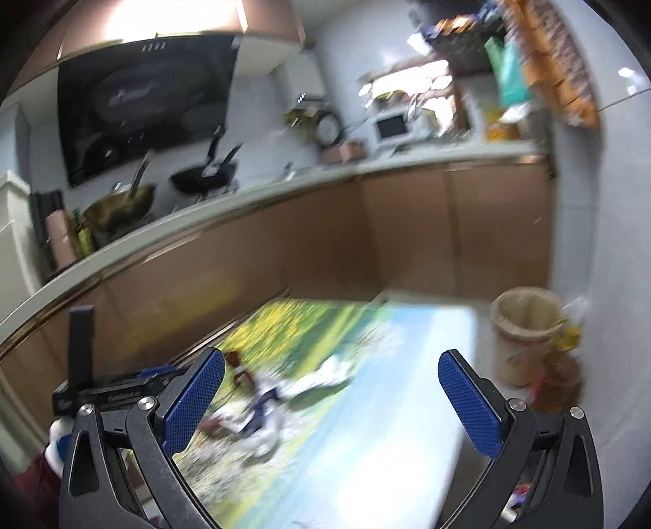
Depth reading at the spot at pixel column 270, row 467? 26.8 cm.
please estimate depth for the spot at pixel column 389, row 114 141.3 cm.
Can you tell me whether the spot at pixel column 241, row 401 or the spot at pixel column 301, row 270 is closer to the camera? The spot at pixel column 241, row 401.
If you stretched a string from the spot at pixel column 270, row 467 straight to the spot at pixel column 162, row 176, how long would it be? 131.1 cm.
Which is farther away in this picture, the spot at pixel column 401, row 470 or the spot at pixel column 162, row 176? The spot at pixel column 162, row 176.
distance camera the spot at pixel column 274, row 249 88.6 cm.
